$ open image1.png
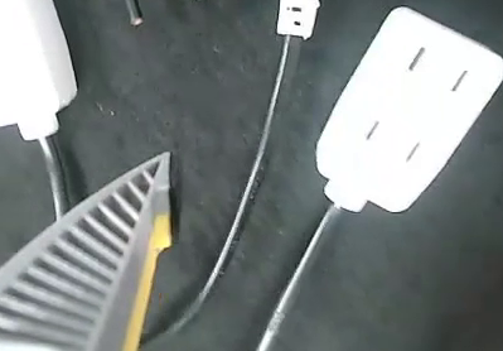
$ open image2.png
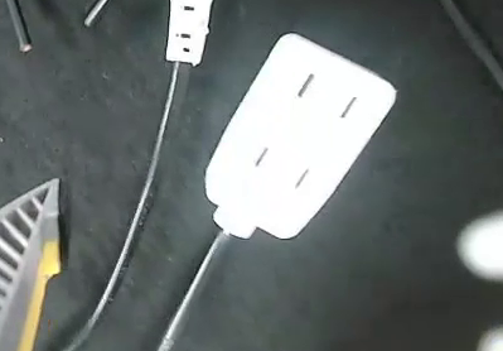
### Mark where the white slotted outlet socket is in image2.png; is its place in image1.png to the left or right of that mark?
right

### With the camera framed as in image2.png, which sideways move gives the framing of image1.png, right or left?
left

